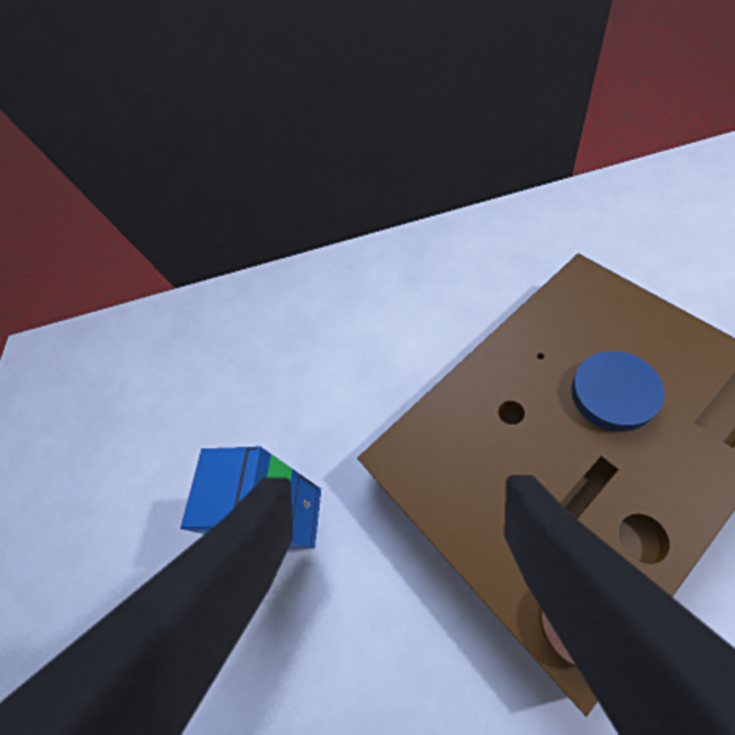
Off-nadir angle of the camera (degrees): 32
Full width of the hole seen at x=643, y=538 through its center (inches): 0.9
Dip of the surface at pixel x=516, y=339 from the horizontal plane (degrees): 0
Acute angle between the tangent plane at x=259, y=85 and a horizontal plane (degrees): 90
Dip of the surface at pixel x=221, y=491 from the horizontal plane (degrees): 0
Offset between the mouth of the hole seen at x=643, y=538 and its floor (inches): 0.5
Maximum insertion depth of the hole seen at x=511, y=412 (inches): 0.6
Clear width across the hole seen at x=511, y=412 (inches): 0.6
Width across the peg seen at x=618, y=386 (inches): 1.8
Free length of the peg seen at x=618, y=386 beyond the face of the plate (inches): 0.4
